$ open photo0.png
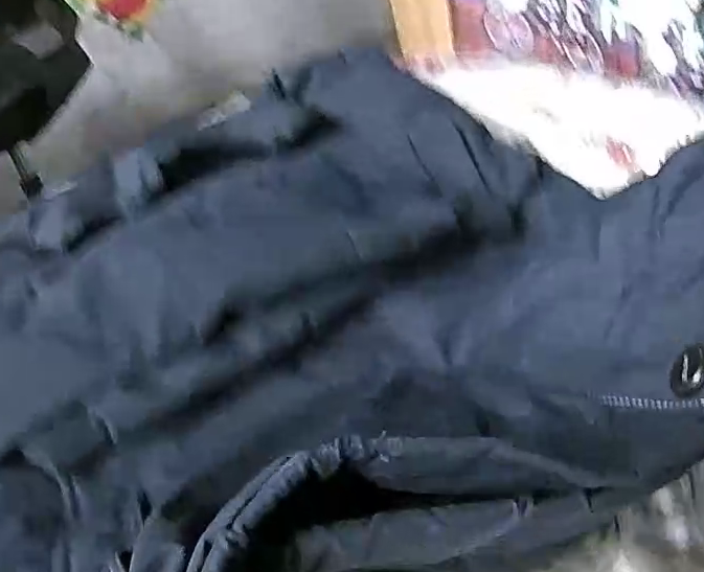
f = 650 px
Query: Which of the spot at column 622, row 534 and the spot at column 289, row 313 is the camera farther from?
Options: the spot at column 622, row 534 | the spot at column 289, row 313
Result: the spot at column 289, row 313
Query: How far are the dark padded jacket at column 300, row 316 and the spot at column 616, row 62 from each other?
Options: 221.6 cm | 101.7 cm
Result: 101.7 cm
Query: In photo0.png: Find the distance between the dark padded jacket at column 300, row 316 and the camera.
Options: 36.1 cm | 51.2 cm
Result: 36.1 cm
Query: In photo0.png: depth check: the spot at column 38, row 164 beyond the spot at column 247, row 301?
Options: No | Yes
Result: Yes
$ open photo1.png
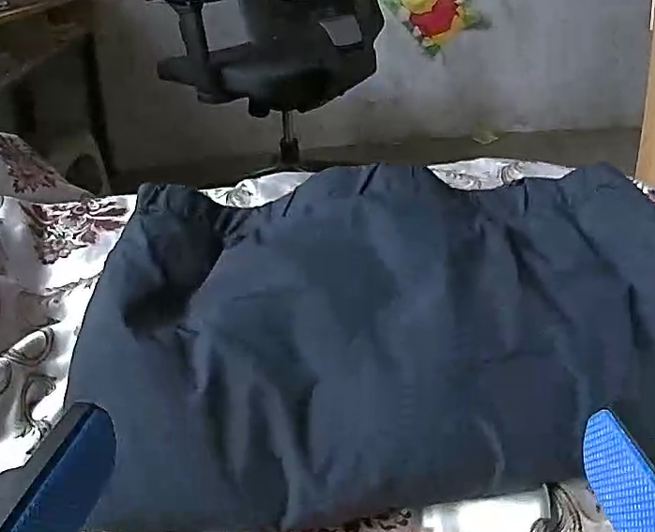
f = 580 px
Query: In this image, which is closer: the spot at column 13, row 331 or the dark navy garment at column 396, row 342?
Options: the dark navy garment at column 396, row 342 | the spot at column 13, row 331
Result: the dark navy garment at column 396, row 342
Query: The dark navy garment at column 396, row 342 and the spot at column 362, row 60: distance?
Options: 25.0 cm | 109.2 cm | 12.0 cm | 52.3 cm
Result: 109.2 cm
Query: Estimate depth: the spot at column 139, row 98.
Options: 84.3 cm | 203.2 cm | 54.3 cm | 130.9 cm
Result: 203.2 cm
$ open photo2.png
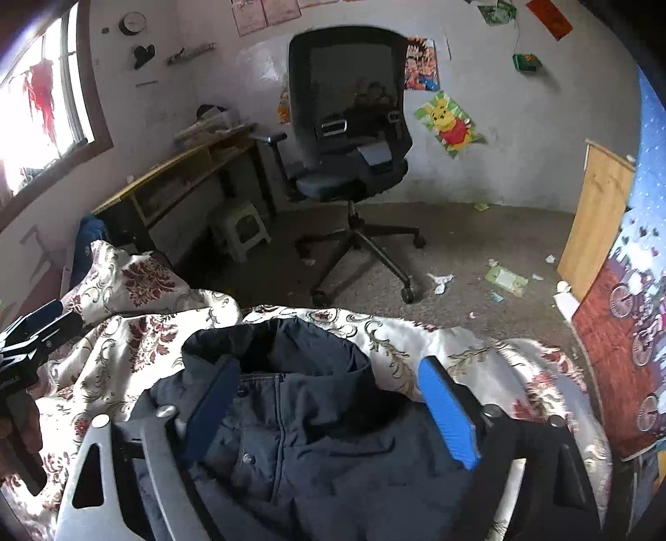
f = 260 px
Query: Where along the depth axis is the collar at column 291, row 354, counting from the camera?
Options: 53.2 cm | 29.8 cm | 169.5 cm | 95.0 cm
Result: 29.8 cm
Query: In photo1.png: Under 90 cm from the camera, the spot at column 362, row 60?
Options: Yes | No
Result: No
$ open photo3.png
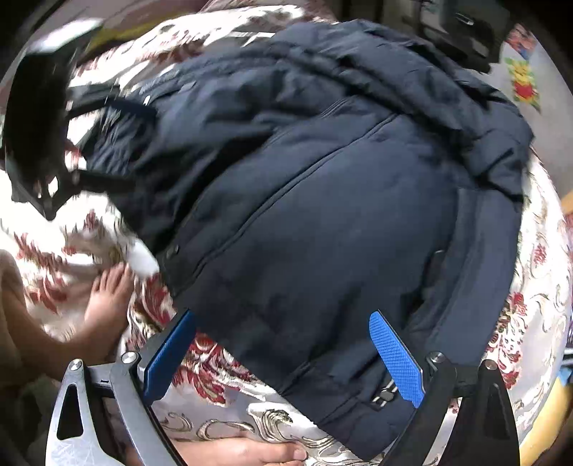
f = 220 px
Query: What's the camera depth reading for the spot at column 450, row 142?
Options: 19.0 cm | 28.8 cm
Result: 19.0 cm
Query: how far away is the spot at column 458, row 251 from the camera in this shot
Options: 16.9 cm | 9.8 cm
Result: 16.9 cm
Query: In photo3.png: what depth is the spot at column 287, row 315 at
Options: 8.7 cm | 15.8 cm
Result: 15.8 cm
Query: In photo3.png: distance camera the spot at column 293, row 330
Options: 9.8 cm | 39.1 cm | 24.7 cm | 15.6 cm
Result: 15.6 cm
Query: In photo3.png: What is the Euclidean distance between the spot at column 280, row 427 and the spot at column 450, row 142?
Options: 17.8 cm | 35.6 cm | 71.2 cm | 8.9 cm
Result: 35.6 cm
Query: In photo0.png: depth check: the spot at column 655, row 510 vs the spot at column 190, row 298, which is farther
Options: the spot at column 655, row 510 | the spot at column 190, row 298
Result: the spot at column 190, row 298
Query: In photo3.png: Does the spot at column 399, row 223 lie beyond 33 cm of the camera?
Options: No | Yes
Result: No
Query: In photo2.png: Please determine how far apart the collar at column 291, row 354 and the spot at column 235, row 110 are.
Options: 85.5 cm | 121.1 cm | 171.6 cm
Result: 171.6 cm
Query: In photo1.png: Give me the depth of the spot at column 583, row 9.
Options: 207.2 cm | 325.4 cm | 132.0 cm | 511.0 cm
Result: 207.2 cm
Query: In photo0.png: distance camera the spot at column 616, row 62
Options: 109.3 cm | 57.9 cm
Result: 109.3 cm
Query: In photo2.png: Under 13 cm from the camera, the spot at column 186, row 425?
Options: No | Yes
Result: Yes
